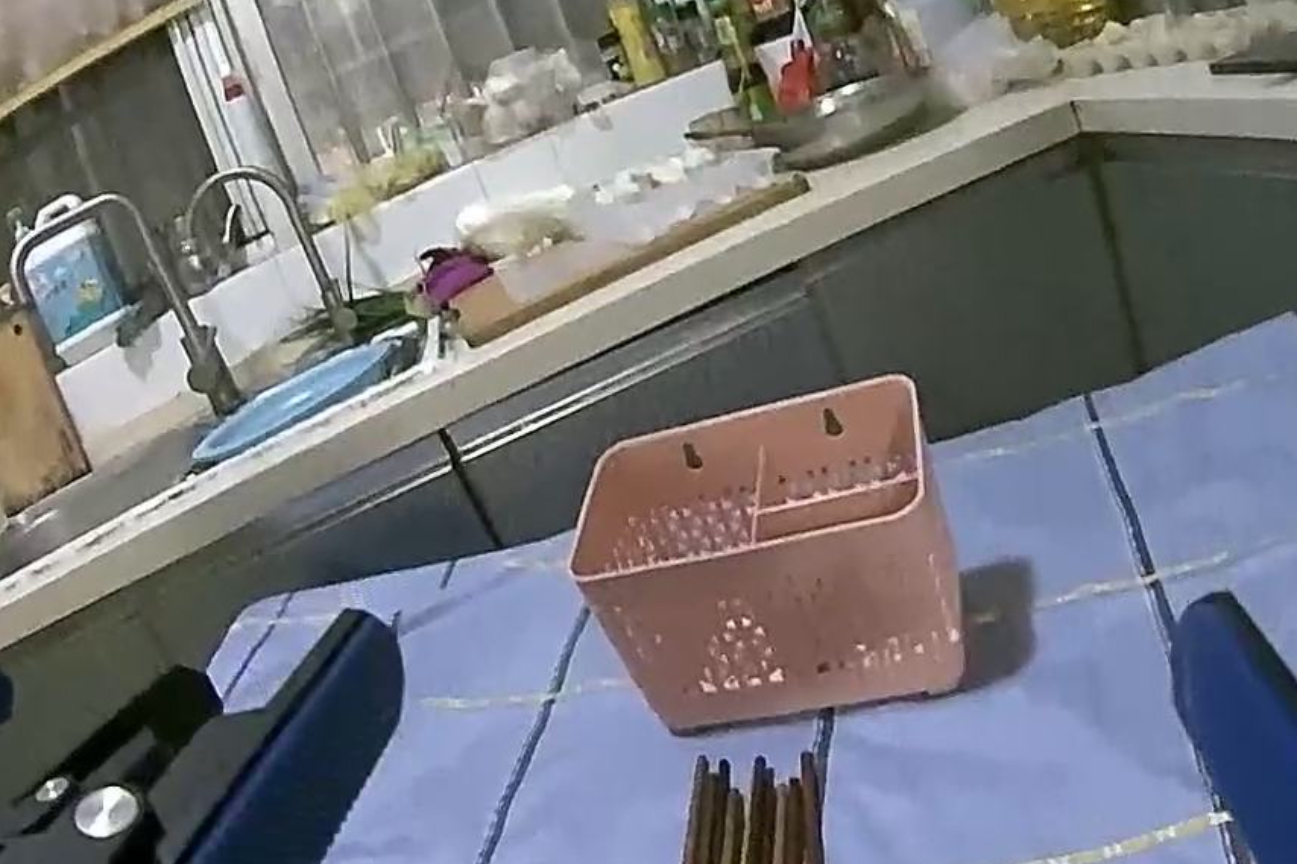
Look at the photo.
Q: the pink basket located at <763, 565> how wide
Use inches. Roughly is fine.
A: about 6 inches
